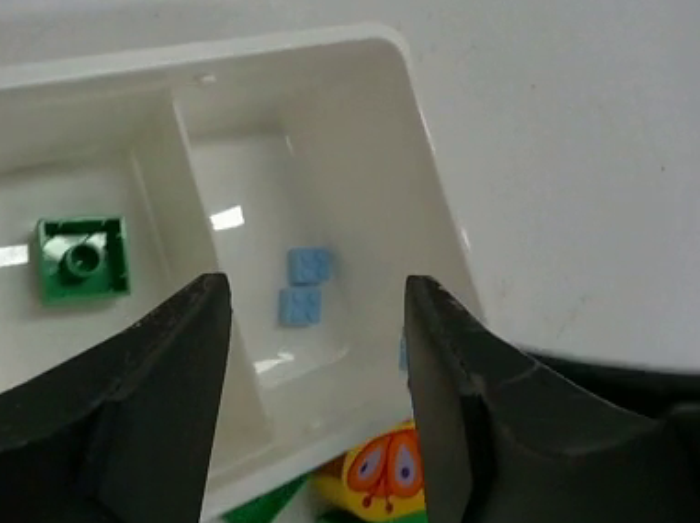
(1) To grab the small green square brick at (79, 248) from the side while staying clear of the blue brick at (300, 303), approach from its right or left side, camera's view?
[A] right
[B] left
Solution: [B]
(2) Sweeping your eyes left to right across the picture, which one do you see second, the blue brick at (300, 303) or the small green square brick at (79, 248)?
[A] the small green square brick
[B] the blue brick
Solution: [B]
(3) Placing a thin print of this photo face down on a lightbox and looking down through the paper, which side would the plain white tray at (237, 151) appear on: right or left?
[A] left
[B] right
Solution: [B]
